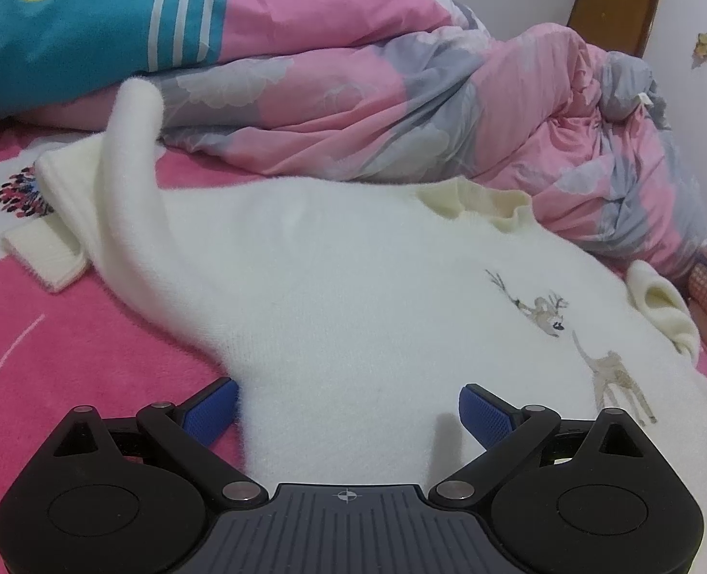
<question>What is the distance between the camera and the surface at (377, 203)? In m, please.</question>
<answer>~0.319 metres</answer>
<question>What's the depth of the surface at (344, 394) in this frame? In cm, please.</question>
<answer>~15.1 centimetres</answer>
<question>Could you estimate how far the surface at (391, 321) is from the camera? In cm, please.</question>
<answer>~20.0 centimetres</answer>
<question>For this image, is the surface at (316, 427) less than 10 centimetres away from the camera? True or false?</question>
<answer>false</answer>
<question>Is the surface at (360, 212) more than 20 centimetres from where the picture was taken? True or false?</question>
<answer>true</answer>
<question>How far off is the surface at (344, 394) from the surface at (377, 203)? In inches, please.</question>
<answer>~8.2 inches</answer>
